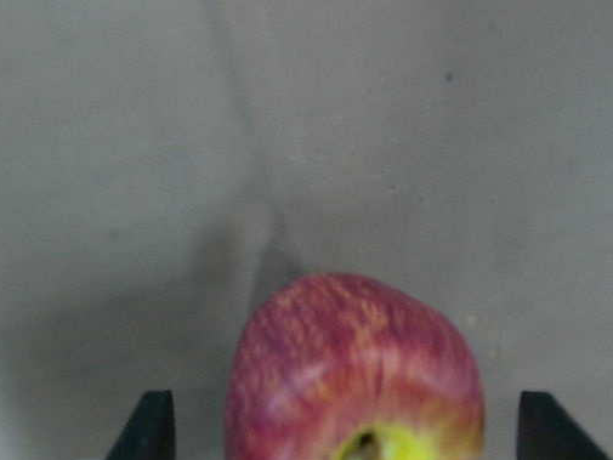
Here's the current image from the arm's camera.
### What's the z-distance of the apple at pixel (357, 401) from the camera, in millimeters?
129 mm.

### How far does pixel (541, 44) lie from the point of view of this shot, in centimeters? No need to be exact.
18 cm.

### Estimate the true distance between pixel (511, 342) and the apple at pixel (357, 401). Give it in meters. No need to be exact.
0.10 m.

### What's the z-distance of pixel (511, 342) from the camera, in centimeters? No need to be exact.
20 cm.

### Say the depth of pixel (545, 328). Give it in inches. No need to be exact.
8 in.

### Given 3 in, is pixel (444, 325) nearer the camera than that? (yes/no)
No.

